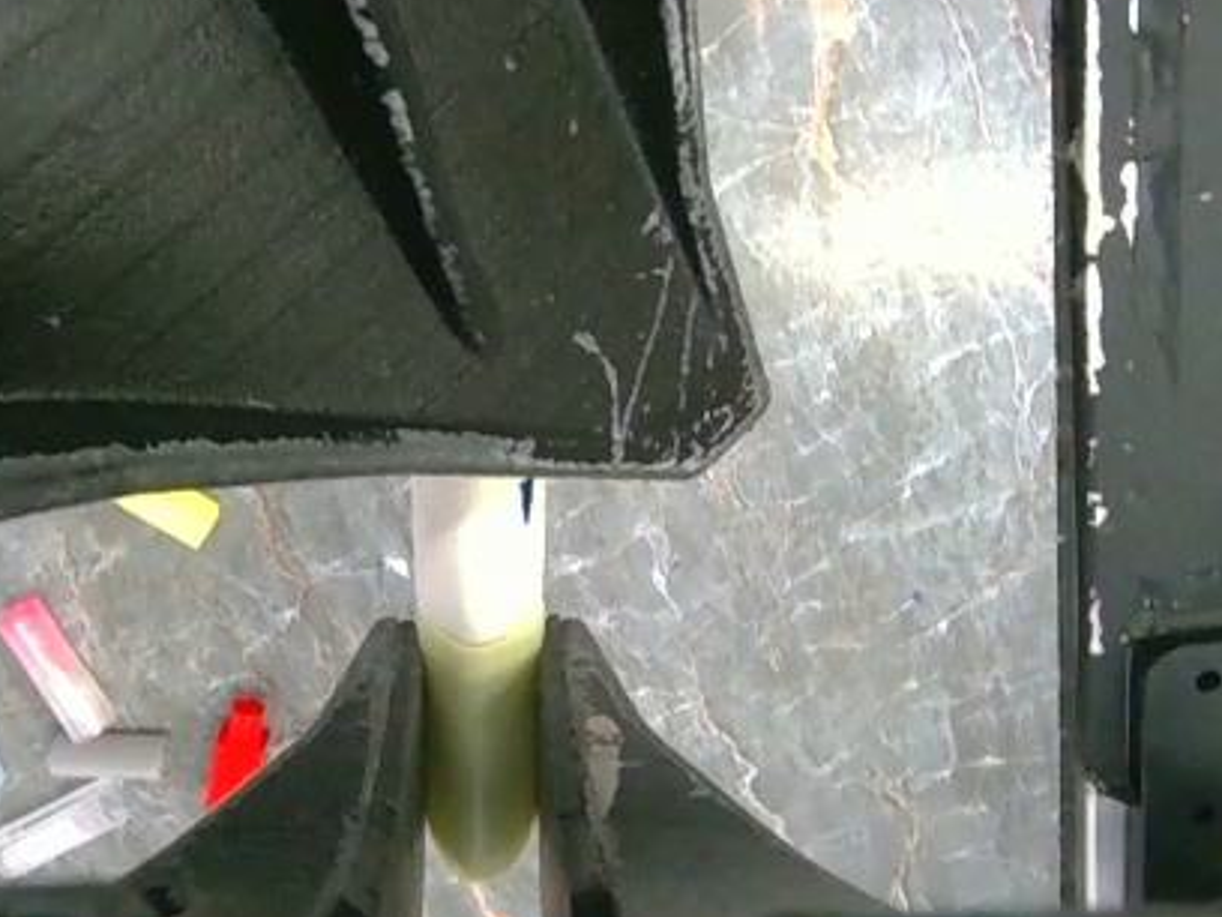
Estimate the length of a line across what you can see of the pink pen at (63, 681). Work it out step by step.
Actual size ~ 4.0 cm
Edges: (13, 604), (96, 731)
Size in the image = sqrt((96 - 13)**2 + (731 - 604)**2) = 152 px
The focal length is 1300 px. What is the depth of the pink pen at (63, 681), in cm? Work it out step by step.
Depth = focal length * actual size / size in the image = 1300 * 4.0 / 152 = 34.2 cm
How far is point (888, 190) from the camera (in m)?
0.283
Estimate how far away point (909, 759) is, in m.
0.338
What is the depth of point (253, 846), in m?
0.084
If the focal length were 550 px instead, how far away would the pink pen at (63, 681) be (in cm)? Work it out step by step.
Depth = focal length * actual size / size in the image = 550 * 4.0 / 152 = 14.5 cm
